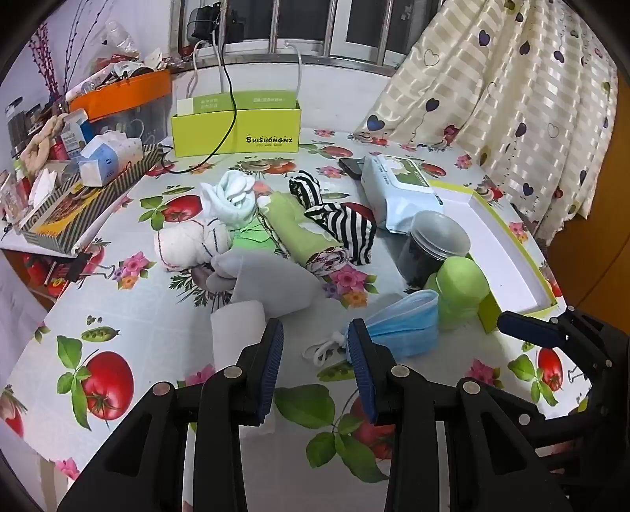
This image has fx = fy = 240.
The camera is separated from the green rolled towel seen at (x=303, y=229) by 23.6 centimeters.
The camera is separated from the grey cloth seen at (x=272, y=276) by 18.6 centimeters.
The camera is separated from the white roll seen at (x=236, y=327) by 17.5 centimeters.
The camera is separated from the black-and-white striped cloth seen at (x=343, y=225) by 23.4 centimeters.
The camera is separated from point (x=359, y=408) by 15.8 centimeters.
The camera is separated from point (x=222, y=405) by 6.1 centimeters.
